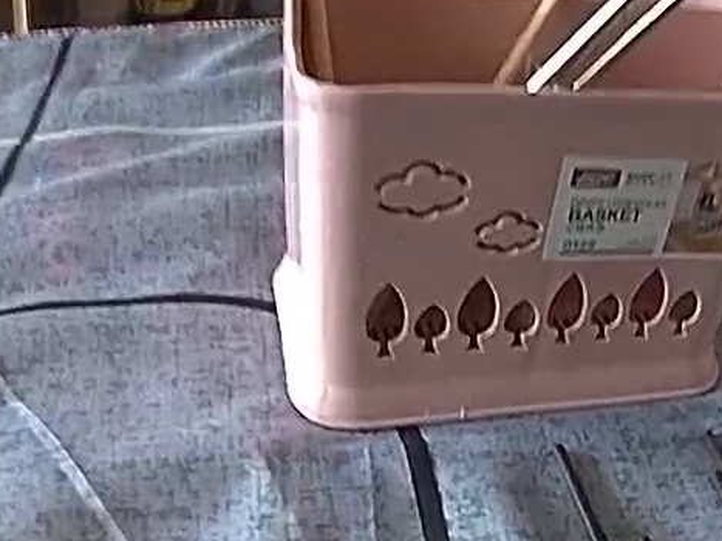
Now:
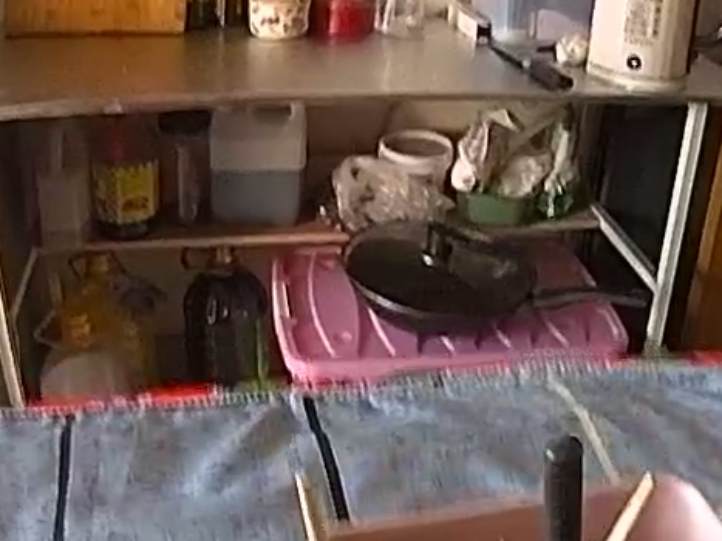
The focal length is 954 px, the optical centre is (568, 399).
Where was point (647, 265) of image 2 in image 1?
hidden
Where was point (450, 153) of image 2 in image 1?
out of view
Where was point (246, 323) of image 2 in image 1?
hidden
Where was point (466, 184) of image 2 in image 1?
out of view
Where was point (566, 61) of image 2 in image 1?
out of view
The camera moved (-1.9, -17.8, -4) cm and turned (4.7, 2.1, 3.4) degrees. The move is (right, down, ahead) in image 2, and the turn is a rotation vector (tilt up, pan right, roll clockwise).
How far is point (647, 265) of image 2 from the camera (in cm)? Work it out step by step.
In image 1: hidden, so can't triangulate
Depth by eye ≈ 155.5 cm
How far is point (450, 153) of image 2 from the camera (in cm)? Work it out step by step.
In image 1: out of view, so can't triangulate
Depth by eye ≈ 160.4 cm
